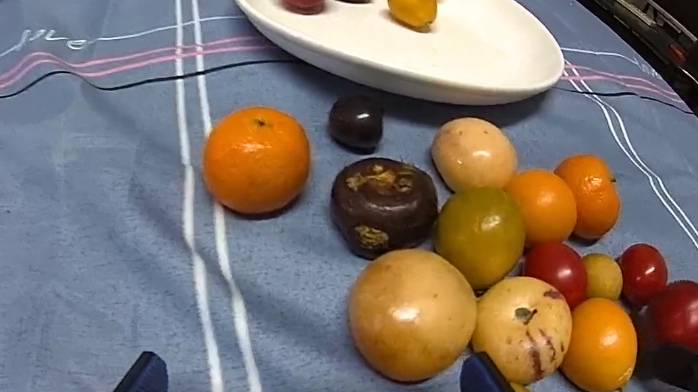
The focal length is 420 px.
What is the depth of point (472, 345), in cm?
14.6
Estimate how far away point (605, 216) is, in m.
0.17
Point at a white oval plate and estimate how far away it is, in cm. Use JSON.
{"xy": [487, 52], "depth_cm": 28.7}
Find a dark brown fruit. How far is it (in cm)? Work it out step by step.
Position in the image: (381, 199)
Edges: (333, 219), (434, 189)
Apparent size = √((434 - 333)² + (219 - 189)²) = 105 px
True size ≈ 4.4 cm
Distance = focal length × true size / apparent size = 420 × 4.4 / 105 = 17.6 cm
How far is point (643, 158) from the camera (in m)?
0.24
